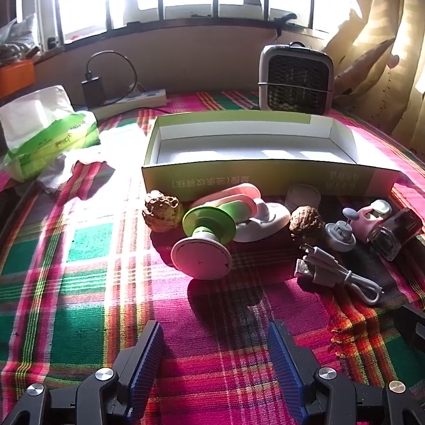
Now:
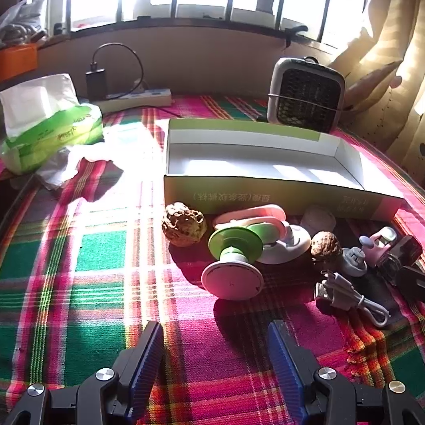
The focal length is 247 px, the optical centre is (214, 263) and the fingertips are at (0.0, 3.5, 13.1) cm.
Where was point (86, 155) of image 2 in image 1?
[79, 158]
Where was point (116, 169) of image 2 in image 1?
[109, 169]
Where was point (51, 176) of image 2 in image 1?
[50, 181]
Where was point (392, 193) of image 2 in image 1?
[387, 167]
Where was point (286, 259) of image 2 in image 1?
[261, 236]
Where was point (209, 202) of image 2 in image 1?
[188, 188]
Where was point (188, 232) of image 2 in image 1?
[163, 217]
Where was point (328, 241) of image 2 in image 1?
[306, 215]
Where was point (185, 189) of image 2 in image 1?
[164, 178]
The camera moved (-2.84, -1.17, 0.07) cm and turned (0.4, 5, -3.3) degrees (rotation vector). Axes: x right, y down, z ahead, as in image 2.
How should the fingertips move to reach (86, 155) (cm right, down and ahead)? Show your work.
Match in image 1: (79, 158)
Lens distortion: too large to triangulate
Depth by eye ≈ 21.6 cm
Right of the camera ≈ -13.5 cm
Down from the camera ≈ -11.4 cm
From the fingertips = (right, down, depth) - fingertips = (-13.5, -11.4, 21.6) - (0.0, 3.5, 13.1) = (-13.5, -14.9, 8.5) cm
If I closed now, would that point be between the fingertips? no
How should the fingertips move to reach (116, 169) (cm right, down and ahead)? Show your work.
Match in image 1: (109, 169)
Lens distortion: too large to triangulate
Depth by eye ≈ 22.9 cm
Right of the camera ≈ -10.2 cm
Down from the camera ≈ -9.7 cm
From the fingertips = (right, down, depth) - fingertips = (-10.2, -9.7, 22.9) - (0.0, 3.5, 13.1) = (-10.2, -13.2, 9.8) cm
If I closed now, would that point be between the fingertips? no
